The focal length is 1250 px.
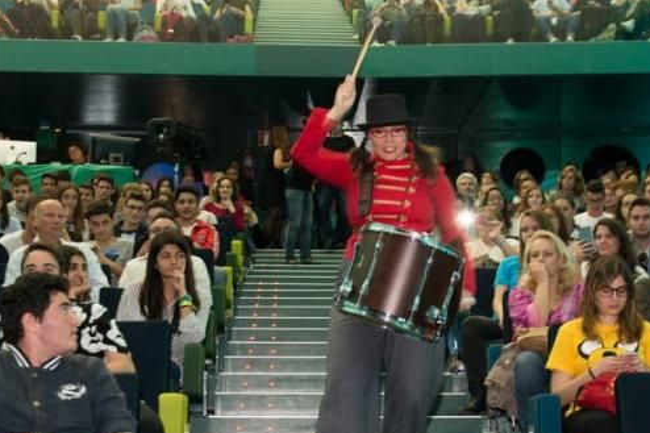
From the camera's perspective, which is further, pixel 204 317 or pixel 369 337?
pixel 204 317

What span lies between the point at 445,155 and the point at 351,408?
13.3 metres

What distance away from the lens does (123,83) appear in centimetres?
1586

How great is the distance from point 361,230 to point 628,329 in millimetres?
1298

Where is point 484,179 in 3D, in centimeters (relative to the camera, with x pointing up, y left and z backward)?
(32, -138, -1079)

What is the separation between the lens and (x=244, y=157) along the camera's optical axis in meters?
15.5

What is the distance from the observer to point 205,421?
237 inches

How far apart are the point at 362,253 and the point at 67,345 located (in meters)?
1.01

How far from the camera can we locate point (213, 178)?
36.6 feet

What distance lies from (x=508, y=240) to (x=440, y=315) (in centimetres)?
418

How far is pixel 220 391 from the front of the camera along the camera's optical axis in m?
6.82

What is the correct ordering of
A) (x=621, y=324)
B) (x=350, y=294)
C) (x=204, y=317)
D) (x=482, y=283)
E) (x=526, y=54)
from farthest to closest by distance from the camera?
1. (x=526, y=54)
2. (x=482, y=283)
3. (x=204, y=317)
4. (x=621, y=324)
5. (x=350, y=294)

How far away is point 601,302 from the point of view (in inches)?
195

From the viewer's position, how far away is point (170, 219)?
749 centimetres

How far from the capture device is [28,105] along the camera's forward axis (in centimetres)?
1728

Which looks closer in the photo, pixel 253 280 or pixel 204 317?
pixel 204 317

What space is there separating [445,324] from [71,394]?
49.7 inches

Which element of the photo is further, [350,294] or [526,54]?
[526,54]

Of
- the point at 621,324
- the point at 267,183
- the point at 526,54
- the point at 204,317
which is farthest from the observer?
the point at 526,54

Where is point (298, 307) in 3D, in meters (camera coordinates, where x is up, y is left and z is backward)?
(-0.63, 0.19, -8.66)

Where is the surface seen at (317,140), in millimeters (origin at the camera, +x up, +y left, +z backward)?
(270, 25, -4456)

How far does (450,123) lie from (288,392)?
11.1 meters

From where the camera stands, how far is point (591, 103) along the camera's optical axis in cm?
1656
